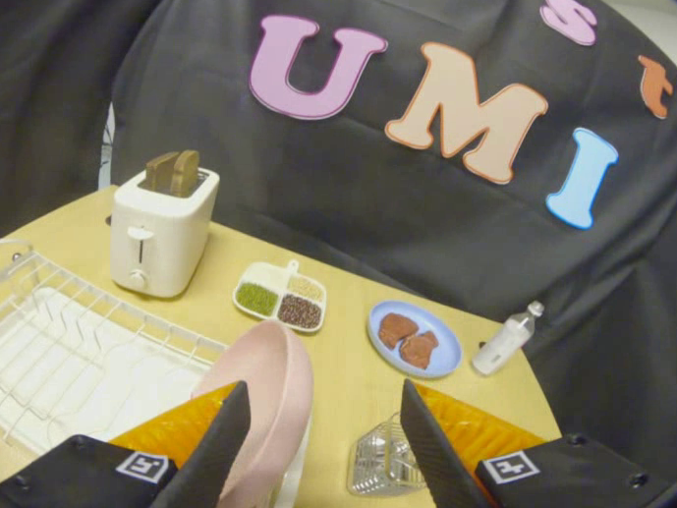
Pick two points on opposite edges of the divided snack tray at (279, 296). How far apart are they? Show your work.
True span ≈ 16.6 cm
Opposite edges: (240, 276), (325, 306)
Span in the image = √((325 − 240)² + (306 − 276)²) = 90 px
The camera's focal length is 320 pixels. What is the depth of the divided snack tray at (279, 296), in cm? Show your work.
Depth = focal length × true span ÷ span in the image = 320 × 16.6 ÷ 90 = 59.0 cm
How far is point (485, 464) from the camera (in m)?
0.066
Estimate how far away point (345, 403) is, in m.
0.420
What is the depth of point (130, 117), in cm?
71.2
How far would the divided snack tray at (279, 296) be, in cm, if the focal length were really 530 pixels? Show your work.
Depth = focal length × true span ÷ span in the image = 530 × 16.6 ÷ 90 = 97.8 cm
